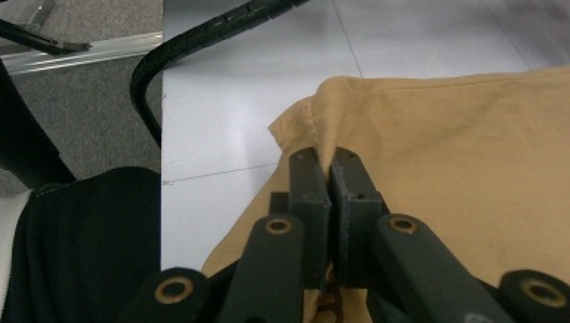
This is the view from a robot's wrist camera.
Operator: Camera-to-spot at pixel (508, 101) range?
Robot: 16.1 centimeters
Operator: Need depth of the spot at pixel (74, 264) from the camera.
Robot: 20.7 centimeters
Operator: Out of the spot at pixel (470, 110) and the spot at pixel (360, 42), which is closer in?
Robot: the spot at pixel (470, 110)
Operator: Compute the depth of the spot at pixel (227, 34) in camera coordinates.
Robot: 16.6 centimeters
